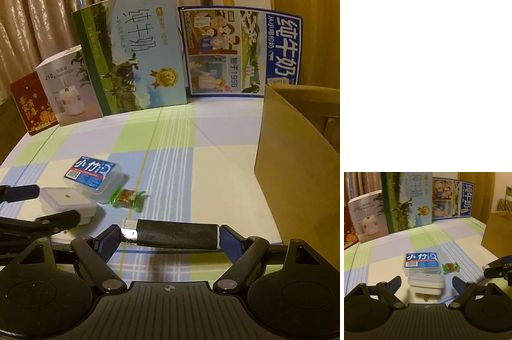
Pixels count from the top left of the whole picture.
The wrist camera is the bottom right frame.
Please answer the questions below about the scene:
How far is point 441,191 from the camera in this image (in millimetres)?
379

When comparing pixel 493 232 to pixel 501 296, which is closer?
pixel 501 296

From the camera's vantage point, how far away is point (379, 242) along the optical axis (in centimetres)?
32.8

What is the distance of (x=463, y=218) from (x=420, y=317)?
56.2cm

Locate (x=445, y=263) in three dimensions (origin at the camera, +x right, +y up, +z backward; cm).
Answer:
(4.5, -2.0, -25.3)

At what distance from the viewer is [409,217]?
0.367m

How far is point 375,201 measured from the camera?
0.261m

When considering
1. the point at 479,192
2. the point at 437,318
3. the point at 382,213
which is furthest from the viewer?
the point at 479,192

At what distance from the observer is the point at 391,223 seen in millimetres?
345

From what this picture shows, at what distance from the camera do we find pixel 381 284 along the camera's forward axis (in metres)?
0.092

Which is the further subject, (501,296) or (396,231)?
(396,231)

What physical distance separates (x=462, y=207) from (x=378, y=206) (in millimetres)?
426

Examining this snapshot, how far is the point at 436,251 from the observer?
290 millimetres

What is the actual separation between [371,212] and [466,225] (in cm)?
42.5

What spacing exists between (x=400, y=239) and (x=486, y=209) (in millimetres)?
849

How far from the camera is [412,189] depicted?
296mm

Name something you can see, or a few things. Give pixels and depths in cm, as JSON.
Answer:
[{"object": "blue label", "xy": [421, 264], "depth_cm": 20.8}, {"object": "white plug adapter", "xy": [426, 286], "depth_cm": 14.8}, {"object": "green-wrapped candy", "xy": [451, 268], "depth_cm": 22.2}]

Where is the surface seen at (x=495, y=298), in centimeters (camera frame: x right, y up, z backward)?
(5.4, -3.4, -5.8)
